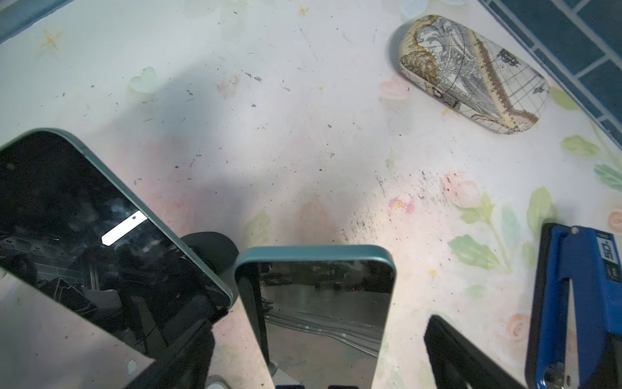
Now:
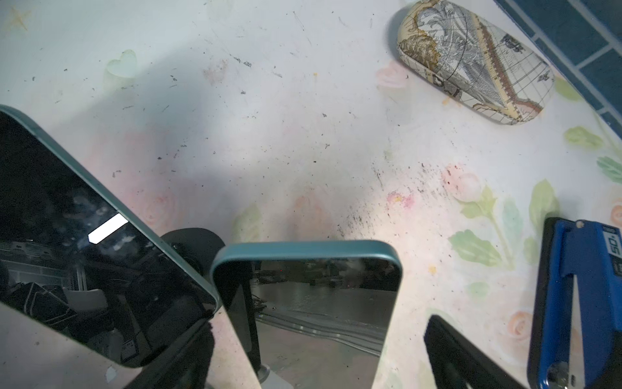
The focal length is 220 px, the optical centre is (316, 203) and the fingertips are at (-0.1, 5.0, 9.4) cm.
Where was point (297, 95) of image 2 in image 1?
[304, 107]
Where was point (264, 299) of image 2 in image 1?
[271, 300]
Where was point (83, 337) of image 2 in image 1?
[109, 329]
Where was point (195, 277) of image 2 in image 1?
[212, 277]
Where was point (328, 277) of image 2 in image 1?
[333, 280]
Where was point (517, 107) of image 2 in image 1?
[514, 118]
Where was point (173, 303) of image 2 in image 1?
[190, 301]
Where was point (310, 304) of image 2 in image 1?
[315, 306]
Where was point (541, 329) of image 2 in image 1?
[538, 331]
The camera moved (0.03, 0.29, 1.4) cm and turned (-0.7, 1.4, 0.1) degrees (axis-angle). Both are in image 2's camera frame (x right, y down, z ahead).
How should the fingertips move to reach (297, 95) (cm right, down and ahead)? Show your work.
Same point in image 1: (304, 107)
Lens distortion: small
Without the rotation = (304, 107) rotated by (0.7, -1.4, -0.1) degrees = (298, 104)
Disparity in y = 104 − 95 = 9 px, too small to triangulate
Estimated depth ≈ 23.9 cm
Right of the camera ≈ -2.1 cm
Down from the camera ≈ -11.1 cm
Offset = (right, down, depth) − fingertips = (-2.1, -11.1, 23.9) − (-0.1, 5.0, 9.4) = (-2.0, -16.1, 14.5) cm
Between the fingers? no
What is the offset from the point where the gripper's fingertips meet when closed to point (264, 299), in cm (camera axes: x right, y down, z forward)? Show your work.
Same point in image 1: (271, 300)
Lens distortion: small
Without the rotation = (271, 300) rotated by (0.7, -1.4, -0.1) degrees = (266, 297)
Disparity in x = 266 − 264 = 2 px, too small to triangulate
Estimated depth ≈ 9.4 cm
Right of the camera ≈ -2.2 cm
Down from the camera ≈ 3.8 cm
Offset = (right, down, depth) − fingertips = (-2.2, 3.8, 9.4) − (-0.1, 5.0, 9.4) = (-2.1, -1.2, 0.0) cm
Between the fingers? maybe
